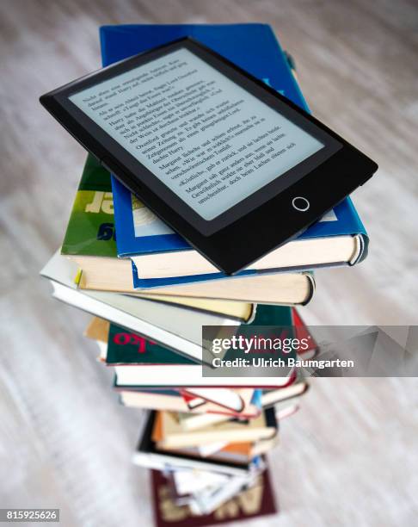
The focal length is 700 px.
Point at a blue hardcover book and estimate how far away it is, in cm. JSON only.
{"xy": [156, 233], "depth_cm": 41.2}
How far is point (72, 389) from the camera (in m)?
0.820
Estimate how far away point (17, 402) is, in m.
0.808
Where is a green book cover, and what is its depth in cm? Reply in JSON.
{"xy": [161, 355], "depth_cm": 54.0}
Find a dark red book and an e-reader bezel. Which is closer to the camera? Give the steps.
Dark red book: pixel (221, 515), depth ≈ 76.0 cm
E-reader bezel: pixel (247, 207), depth ≈ 41.0 cm
Comparison: 41.0 < 76.0
Closer to the camera: e-reader bezel
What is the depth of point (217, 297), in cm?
47.3
